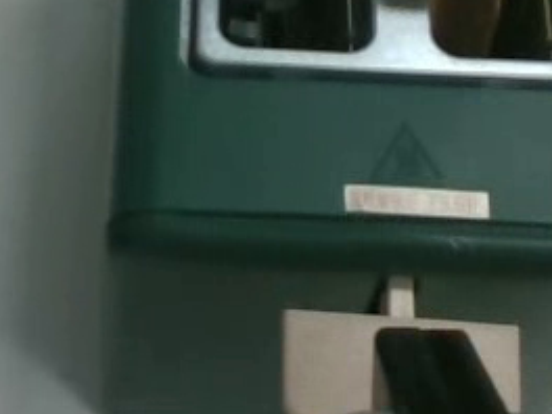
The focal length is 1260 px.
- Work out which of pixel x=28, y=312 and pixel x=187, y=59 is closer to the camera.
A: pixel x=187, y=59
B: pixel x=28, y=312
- A
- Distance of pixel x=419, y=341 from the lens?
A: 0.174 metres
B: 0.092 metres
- A
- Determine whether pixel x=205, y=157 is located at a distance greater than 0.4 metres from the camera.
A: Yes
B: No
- B
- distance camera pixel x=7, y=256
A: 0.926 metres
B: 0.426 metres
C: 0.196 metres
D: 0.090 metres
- B
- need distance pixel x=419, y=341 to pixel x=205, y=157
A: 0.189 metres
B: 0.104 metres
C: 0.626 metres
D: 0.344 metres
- B
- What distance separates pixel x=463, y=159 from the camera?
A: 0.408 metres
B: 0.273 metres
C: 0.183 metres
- B
